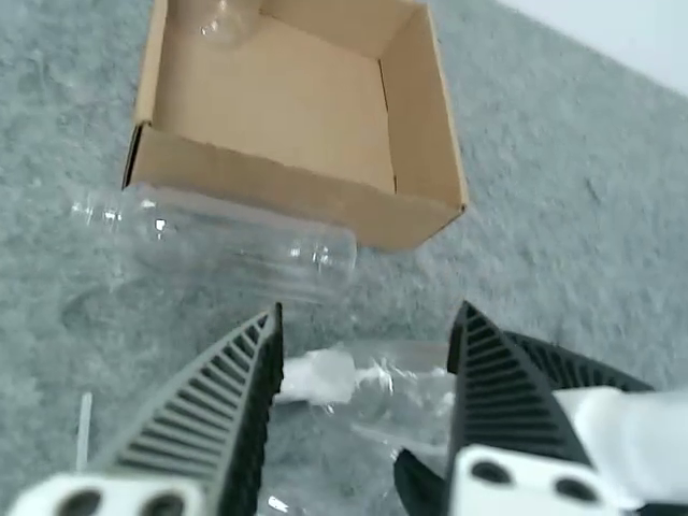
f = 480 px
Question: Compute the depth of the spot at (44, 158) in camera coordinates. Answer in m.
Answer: Close to 0.242m.

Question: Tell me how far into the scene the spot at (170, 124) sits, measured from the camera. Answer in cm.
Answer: Somewhere near 28.6cm.

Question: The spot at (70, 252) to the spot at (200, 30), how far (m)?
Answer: It comes to 0.180m.

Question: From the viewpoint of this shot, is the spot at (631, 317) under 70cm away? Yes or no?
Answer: Yes.

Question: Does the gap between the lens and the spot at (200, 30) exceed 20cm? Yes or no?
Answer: Yes.

